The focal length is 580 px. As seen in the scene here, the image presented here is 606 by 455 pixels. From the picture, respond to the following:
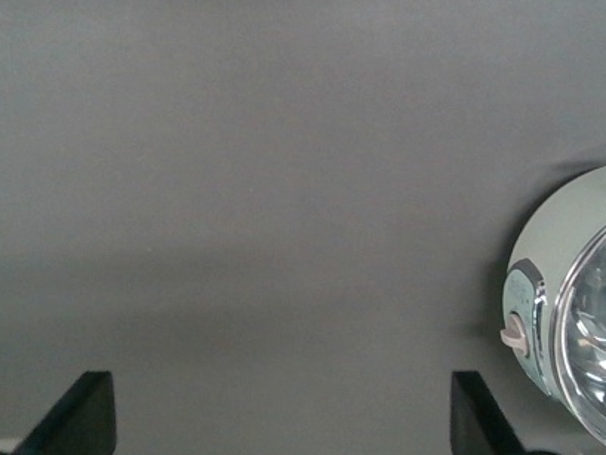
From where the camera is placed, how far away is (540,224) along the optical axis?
54.4cm

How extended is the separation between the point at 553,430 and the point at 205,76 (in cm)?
52.5

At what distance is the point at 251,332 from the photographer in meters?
0.61

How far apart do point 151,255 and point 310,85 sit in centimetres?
23.8

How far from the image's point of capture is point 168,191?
1.903 ft

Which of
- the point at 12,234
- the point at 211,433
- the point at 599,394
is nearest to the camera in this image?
the point at 599,394

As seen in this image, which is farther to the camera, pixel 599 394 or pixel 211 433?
pixel 211 433

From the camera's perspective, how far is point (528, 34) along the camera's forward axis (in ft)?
1.74

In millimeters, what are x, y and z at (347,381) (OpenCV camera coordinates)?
(48, 164, 624)

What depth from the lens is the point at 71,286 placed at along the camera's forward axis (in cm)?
61.0

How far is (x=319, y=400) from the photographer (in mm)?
631

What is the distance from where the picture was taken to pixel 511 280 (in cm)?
55.0

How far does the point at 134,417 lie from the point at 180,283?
16.5 centimetres

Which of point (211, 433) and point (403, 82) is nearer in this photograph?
point (403, 82)

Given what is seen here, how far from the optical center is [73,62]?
55.2 centimetres

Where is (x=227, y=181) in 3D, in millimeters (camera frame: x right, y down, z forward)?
(-76, -47, 575)

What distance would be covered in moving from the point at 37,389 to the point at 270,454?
26.5 cm

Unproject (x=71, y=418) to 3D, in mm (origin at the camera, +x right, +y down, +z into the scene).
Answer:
(-52, 43, 131)

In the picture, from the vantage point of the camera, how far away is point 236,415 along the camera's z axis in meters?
0.64

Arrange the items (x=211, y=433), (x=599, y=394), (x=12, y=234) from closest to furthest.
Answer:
(x=599, y=394), (x=12, y=234), (x=211, y=433)

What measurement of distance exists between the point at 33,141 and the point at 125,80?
0.375 feet

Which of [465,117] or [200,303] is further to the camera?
[200,303]

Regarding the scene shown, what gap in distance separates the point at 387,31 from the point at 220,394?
0.42 m
